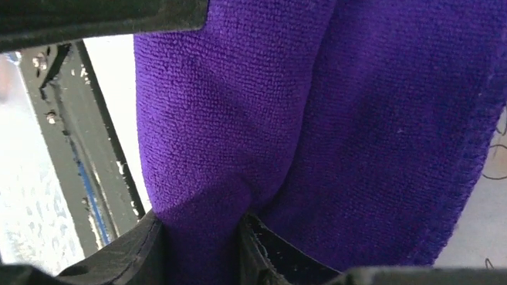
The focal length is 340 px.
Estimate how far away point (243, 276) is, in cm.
9.1
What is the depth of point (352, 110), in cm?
10.5
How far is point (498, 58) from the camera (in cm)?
8.2
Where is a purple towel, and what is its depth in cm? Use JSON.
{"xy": [320, 106], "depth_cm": 10.9}
